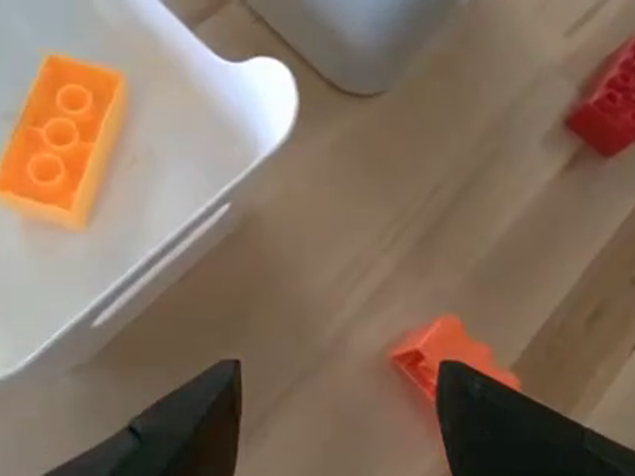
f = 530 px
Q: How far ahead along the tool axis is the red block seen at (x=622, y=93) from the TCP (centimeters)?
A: About 19.6 centimeters.
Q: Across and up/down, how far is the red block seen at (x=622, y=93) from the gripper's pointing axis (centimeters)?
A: Go 15.8 centimeters right and 6.3 centimeters up.
